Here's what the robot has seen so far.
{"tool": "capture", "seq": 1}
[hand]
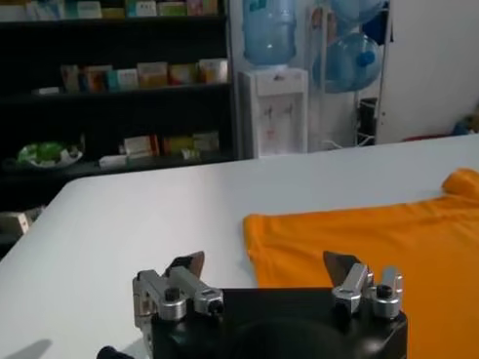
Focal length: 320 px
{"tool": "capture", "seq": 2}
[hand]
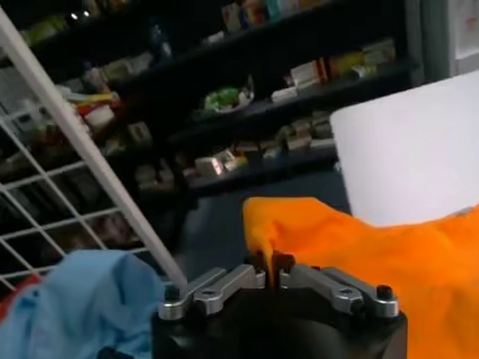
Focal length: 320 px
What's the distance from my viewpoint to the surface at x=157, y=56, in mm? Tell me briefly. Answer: Maybe 1688 mm.
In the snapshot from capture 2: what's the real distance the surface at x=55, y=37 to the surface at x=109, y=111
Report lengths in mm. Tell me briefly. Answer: Somewhere around 621 mm.
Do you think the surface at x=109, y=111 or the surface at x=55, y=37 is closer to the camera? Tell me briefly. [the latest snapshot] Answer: Looks like the surface at x=109, y=111.
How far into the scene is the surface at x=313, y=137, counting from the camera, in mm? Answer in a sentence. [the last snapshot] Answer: The depth is 1893 mm.
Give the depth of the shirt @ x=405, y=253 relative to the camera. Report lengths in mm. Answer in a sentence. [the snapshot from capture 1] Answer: The camera is 367 mm from the shirt @ x=405, y=253.
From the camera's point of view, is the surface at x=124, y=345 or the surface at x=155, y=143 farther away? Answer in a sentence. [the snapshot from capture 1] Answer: I think the surface at x=155, y=143.
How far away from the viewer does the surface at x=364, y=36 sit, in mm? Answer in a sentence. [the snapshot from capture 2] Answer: I'd estimate 1607 mm.
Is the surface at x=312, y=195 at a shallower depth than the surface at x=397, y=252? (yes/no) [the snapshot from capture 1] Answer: No
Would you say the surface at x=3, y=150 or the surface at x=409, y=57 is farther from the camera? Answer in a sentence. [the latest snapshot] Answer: The more distant is the surface at x=3, y=150.
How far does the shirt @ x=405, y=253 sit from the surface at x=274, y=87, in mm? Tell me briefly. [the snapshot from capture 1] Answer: roughly 1259 mm
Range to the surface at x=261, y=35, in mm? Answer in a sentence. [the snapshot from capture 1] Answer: I'd estimate 1510 mm.
